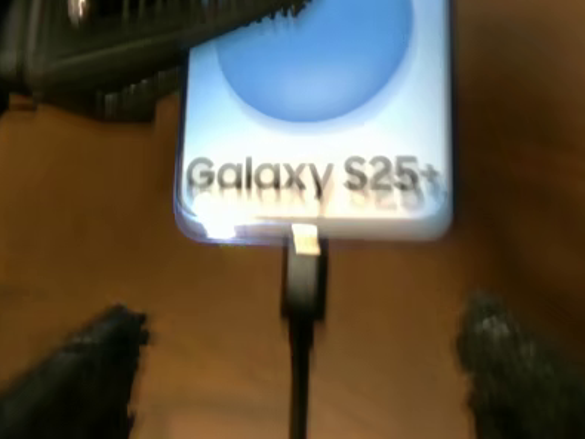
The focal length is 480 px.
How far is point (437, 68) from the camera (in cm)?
11.6
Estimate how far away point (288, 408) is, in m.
0.29
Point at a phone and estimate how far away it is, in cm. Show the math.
Pixel: (317, 122)
Edge pixels: (187, 74), (450, 74)
Span in pixels = 450 − 187 = 263 px
Physical span ≈ 6.9 cm
Depth = focal length × physical span ÷ span in pixels = 480 × 6.9 ÷ 263 = 12.6 cm
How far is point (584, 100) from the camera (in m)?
0.33
